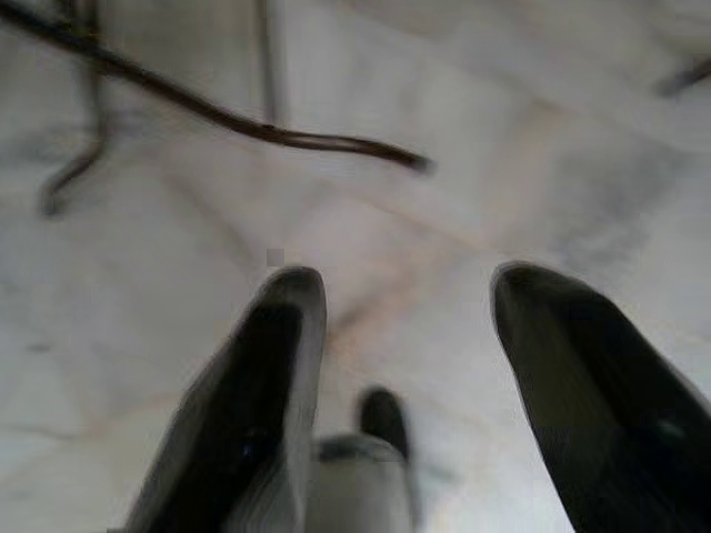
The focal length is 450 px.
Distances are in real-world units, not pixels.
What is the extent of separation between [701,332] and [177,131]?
87.7cm

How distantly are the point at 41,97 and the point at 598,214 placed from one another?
101.3 centimetres

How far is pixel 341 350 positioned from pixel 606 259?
38.7 cm

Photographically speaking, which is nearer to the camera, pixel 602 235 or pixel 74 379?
pixel 602 235

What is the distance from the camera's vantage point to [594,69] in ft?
2.56

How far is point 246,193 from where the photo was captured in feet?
2.56

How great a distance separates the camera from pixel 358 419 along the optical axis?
617 mm

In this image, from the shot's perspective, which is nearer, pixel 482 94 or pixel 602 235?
pixel 602 235

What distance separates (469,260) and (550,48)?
44.5 cm

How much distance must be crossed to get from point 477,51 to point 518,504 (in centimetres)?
71.9

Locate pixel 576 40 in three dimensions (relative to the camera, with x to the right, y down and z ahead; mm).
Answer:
(393, -393, 793)

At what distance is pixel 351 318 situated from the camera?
651mm

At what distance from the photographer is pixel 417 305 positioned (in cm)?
63.9

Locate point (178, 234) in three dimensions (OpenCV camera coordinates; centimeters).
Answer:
(-31.5, -4.7, 79.8)

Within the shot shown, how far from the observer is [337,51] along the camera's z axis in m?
0.81

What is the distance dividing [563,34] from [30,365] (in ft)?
3.65

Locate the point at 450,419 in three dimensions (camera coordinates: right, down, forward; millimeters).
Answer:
(128, 211, 599)

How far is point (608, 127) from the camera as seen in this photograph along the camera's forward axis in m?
0.73

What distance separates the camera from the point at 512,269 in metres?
0.09

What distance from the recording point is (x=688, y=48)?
2.544 feet

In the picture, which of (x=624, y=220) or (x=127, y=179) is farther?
(x=127, y=179)
